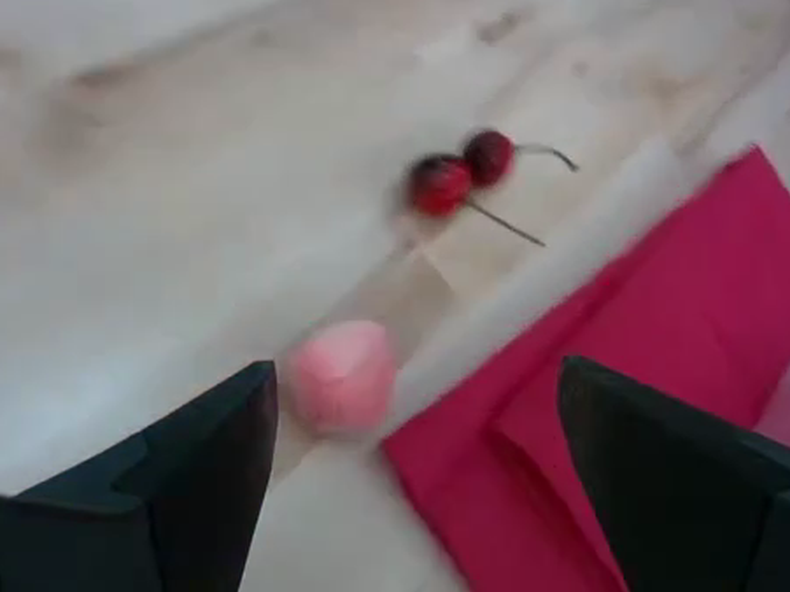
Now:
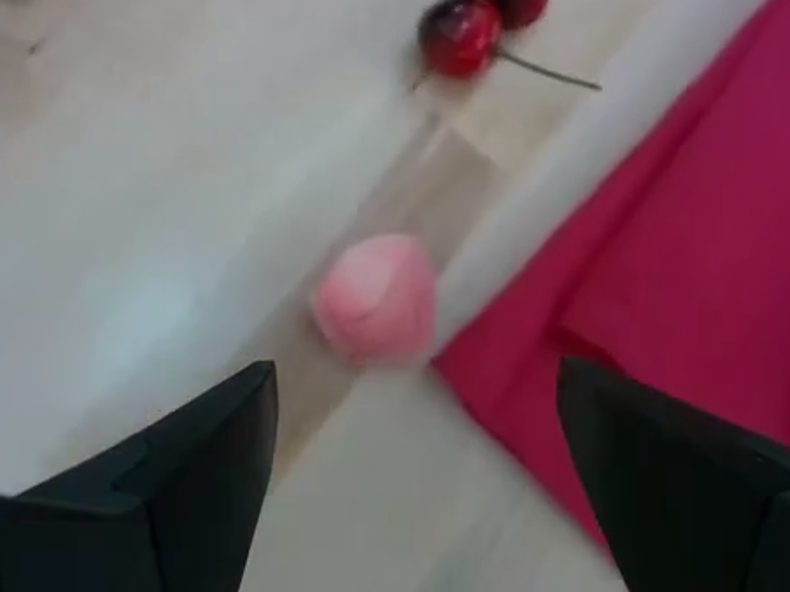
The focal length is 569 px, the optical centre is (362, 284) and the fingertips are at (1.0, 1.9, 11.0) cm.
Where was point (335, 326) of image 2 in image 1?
[308, 387]
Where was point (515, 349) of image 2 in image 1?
[457, 440]
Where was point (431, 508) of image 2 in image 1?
[361, 579]
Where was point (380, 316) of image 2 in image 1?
[350, 384]
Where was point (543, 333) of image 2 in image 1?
[481, 431]
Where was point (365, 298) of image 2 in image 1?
[340, 367]
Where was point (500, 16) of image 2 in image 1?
[472, 176]
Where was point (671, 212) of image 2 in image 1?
[593, 351]
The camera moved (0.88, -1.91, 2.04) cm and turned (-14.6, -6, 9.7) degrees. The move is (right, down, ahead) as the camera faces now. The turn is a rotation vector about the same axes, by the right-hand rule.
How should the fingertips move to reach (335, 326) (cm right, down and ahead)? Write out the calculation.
Match in image 1: (308, 387)
Lens distortion: small
Corrected for the turn = (308, 387) rotated by (14.6, 6, -9.7) degrees = (374, 244)
Shift in y = 244 - 326 = -82 px
Pixels from centre = 244 - 284 = -40 px
Depth = (focal length * move down - pixels from centre * move ahead) / shift = (569 * (-1.91) - (-40) * 2.04) / (-82) = (-1086.79 - (-81.6)) / (-82) = -1005.19 / (-82) = 12.3 cm
Right of the camera = (x - centre x) * depth / focal length = (335 - 362) * 12.3 / 569 = -0.6 cm
Down from the camera = (y - centre y) * depth / focal length = (326 - 284) * 12.3 / 569 = 0.9 cm
Offset = (right, down, depth) - fingertips = (-0.6, 0.9, 12.3) - (1.0, 1.9, 11.0) = (-1.6, -1.0, 1.3) cm
Is that point where the fingertips would close? no
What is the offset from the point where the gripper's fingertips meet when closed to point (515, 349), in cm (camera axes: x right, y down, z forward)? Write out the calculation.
Match in image 1: (457, 440)
Lens distortion: small
Corrected for the turn = (457, 440) rotated by (14.6, 6, -9.7) degrees = (528, 271)
Shift in y = 271 - 349 = -78 px
Pixels from centre = 271 - 284 = -13 px
Depth = (focal length * move down - pixels from centre * move ahead) / shift = (569 * (-1.91) - (-13) * 2.04) / (-78) = (-1086.79 - (-26.52)) / (-78) = -1060.27 / (-78) = 13.6 cm
Right of the camera = (x - centre x) * depth / focal length = (515 - 362) * 13.6 / 569 = 3.7 cm
Down from the camera = (y - centre y) * depth / focal length = (349 - 284) * 13.6 / 569 = 1.6 cm
Offset = (right, down, depth) - fingertips = (3.7, 1.6, 13.6) - (1.0, 1.9, 11.0) = (2.7, -0.3, 2.6) cm
Is that point where the fingertips would close? no
